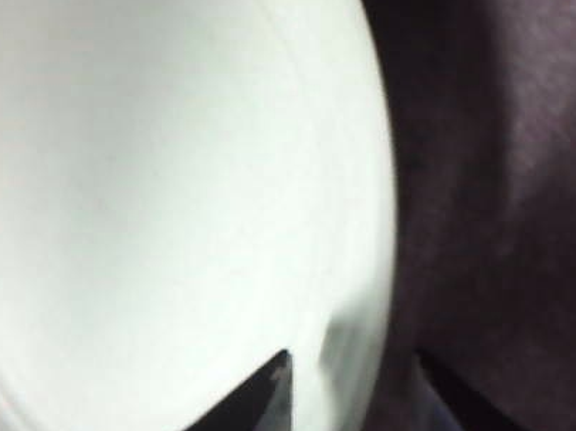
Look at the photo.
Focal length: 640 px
How far into the scene is point (x=505, y=315), counting from the camera? 11.9 centimetres.
For this image, determine the depth of point (x=461, y=387). 10.7 centimetres.
Length of the straight line joining point (x=485, y=64) and point (x=461, y=387)? 6.1 centimetres.
What's the distance between point (x=505, y=315) and point (x=427, y=214)? 2.5 centimetres.
the depth at point (x=144, y=63)? 16.6 centimetres.
Could you check if point (x=216, y=365) is closer to the camera than 26 centimetres? Write 1 for yes and 0 for no. 1
From where this photo was taken, how far away is point (x=485, y=64)? 12.0 centimetres.
Say how far point (x=216, y=365) is from point (x=144, y=63). 7.7 centimetres.
